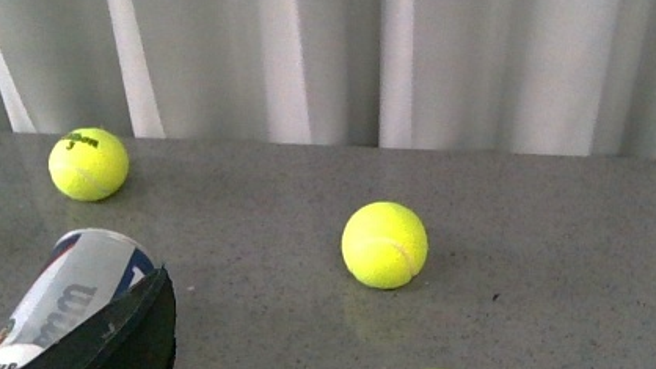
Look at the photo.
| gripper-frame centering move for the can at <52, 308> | 19.8 centimeters to the left / 19.4 centimeters down |
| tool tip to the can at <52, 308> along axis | 19.4 centimeters |
